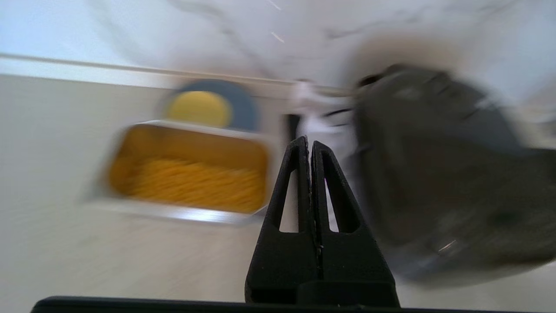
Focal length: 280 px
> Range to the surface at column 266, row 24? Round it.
56 centimetres from the camera.
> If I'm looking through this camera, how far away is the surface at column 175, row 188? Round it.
It's roughly 50 centimetres from the lens.
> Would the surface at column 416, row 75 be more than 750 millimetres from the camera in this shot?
no
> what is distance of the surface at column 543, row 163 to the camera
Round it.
I'd estimate 41 centimetres.
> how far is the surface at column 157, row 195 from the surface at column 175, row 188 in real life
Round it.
roughly 3 centimetres
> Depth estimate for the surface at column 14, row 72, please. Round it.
About 57 centimetres from the camera.
